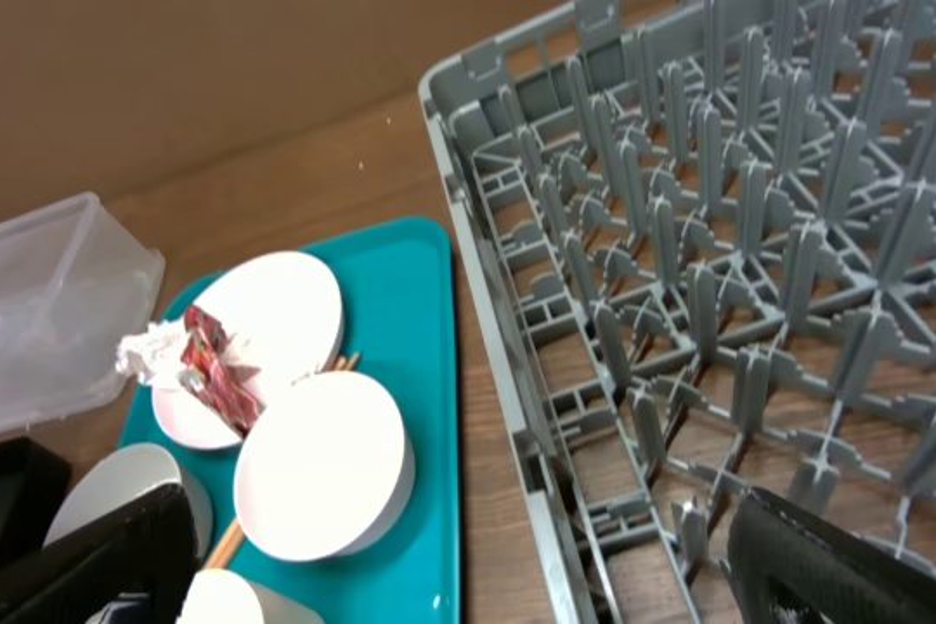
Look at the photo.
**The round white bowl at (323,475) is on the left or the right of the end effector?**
The round white bowl at (323,475) is positioned to the gripper's left.

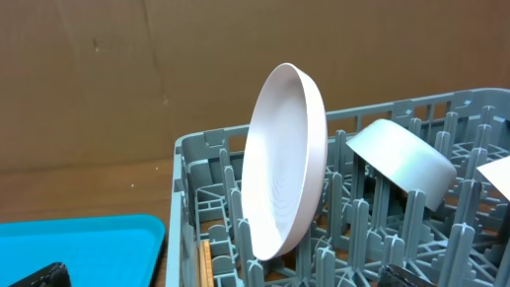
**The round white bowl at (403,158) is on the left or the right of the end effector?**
The round white bowl at (403,158) is positioned to the gripper's right.

